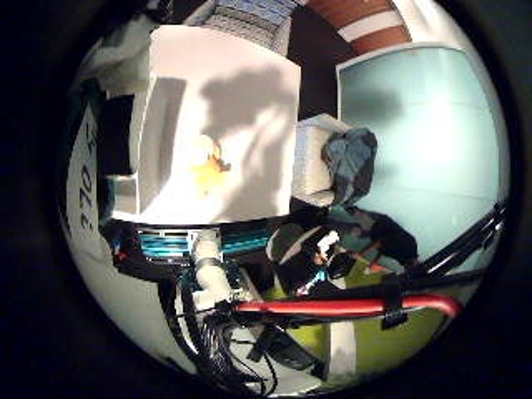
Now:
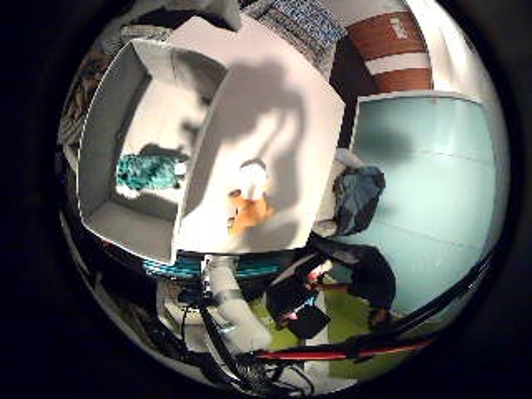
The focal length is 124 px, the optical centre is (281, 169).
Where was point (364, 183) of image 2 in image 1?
[355, 146]
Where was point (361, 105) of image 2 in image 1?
[341, 72]
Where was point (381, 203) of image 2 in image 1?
[380, 165]
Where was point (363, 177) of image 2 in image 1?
[352, 140]
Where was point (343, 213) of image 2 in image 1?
[338, 180]
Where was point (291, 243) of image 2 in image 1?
[269, 209]
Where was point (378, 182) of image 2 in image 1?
[368, 142]
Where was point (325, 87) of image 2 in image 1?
[271, 55]
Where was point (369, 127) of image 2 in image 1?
[354, 91]
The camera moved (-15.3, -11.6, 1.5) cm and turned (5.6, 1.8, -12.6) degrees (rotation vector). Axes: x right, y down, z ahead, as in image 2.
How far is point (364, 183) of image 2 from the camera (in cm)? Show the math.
In image 1: (355, 146)
Lens distortion: too large to triangulate
Depth by eye ≈ 124.0 cm
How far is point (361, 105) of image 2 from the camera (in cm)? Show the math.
In image 1: (341, 72)
Lens distortion: too large to triangulate
Depth by eye ≈ 224.4 cm
